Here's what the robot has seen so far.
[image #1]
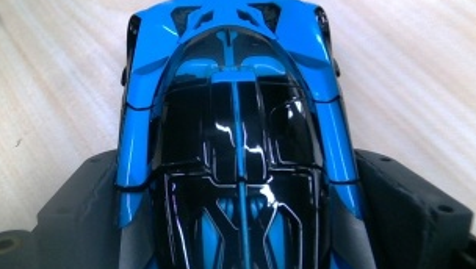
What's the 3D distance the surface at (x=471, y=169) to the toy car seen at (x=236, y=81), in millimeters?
98 mm

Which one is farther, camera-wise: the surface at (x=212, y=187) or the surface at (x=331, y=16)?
the surface at (x=331, y=16)

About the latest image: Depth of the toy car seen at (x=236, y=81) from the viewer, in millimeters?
80 mm

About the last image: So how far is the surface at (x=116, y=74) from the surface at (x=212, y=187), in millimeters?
85 mm

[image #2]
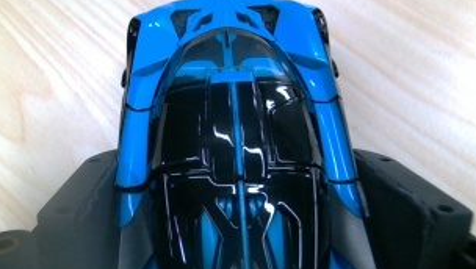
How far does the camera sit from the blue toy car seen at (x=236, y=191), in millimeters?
70 mm

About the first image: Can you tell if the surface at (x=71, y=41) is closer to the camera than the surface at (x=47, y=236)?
no

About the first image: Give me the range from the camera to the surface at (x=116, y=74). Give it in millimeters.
134 mm

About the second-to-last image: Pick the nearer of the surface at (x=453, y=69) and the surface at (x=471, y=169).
the surface at (x=471, y=169)

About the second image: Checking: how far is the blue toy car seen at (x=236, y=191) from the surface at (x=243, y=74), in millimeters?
29 mm

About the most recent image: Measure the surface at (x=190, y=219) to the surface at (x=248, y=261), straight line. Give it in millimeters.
14 mm

